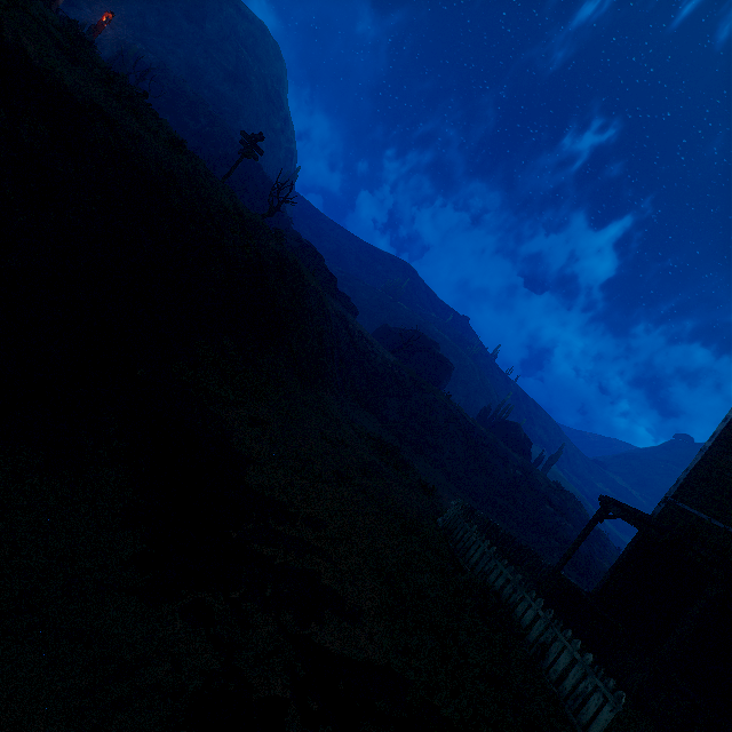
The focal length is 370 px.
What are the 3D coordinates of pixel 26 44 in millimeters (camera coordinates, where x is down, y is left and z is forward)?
(-6546, 6895, 7441)

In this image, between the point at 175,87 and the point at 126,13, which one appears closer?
the point at 175,87

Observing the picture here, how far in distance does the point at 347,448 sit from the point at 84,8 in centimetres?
4779

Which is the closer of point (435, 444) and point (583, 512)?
point (435, 444)

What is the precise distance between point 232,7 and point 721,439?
240ft

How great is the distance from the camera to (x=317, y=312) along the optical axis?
719 inches

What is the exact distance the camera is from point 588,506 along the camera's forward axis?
6419 centimetres

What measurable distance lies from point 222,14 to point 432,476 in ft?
213

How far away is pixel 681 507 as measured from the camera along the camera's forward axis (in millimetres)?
11555

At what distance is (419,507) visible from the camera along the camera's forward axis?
12.4 meters

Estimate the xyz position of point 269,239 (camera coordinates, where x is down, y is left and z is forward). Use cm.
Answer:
(-559, 427, 1619)

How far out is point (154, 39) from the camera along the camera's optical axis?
3912cm

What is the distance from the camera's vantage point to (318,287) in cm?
2098

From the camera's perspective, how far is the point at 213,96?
42750 millimetres

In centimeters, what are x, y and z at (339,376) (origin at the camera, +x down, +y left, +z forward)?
(73, 180, 2447)

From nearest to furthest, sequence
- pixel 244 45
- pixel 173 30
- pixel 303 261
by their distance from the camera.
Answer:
1. pixel 303 261
2. pixel 173 30
3. pixel 244 45

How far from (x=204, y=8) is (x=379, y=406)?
179 feet

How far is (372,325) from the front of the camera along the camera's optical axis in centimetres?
6369

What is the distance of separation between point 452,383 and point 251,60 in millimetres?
56522

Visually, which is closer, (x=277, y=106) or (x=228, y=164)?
(x=228, y=164)

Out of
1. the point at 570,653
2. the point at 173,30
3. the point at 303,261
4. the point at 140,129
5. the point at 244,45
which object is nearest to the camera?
the point at 570,653

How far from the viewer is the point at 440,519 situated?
40.9 feet

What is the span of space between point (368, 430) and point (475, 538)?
11.1m
